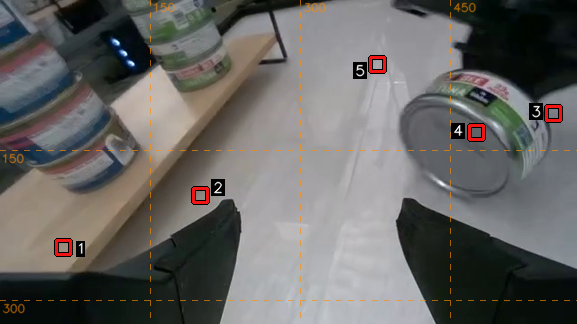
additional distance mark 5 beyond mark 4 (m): 0.219
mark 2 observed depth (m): 0.307
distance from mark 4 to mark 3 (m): 0.151
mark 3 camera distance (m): 0.258
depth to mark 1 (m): 0.235
